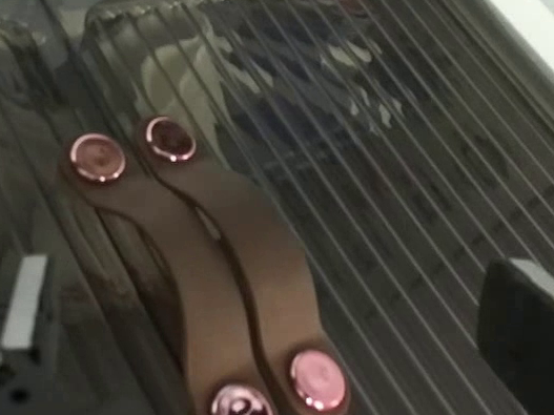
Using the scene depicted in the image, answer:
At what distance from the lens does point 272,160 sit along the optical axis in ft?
0.825

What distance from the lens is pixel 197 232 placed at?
0.656ft

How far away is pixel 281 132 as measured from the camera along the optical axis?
26.0cm

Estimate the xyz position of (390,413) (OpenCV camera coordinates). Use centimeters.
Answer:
(3.0, 5.6, 22.1)

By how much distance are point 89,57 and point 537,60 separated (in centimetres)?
18.2

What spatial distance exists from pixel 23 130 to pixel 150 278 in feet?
0.186

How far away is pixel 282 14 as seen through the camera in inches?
11.44

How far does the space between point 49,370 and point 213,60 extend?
0.163 m

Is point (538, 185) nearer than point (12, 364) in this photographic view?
No

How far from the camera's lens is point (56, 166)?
211mm

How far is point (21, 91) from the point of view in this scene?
8.59 inches

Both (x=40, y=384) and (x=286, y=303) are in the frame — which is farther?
(x=286, y=303)

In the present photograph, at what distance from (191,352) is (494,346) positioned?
2.62 inches

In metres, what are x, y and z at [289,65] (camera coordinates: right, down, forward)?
(0.004, -0.050, 0.280)

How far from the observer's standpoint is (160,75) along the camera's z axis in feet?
0.811

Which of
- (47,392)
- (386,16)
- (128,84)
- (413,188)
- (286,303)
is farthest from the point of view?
(386,16)

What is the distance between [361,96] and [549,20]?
0.100 meters

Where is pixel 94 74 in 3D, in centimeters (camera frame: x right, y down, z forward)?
(-5.6, -4.2, 23.4)

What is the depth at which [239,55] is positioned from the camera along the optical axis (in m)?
0.270

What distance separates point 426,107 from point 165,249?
0.142m

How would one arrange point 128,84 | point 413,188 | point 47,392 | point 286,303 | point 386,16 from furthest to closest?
point 386,16
point 413,188
point 128,84
point 286,303
point 47,392

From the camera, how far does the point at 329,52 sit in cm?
29.3

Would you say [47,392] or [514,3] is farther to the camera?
[514,3]
